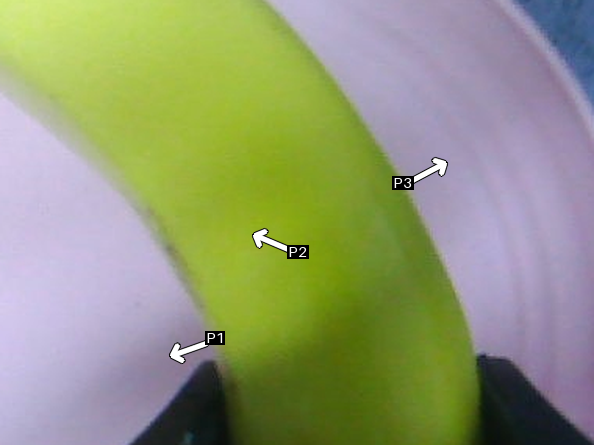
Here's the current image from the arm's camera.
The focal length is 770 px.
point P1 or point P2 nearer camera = Point P2.
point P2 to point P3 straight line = 0.102 m.
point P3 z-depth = 0.183 m.
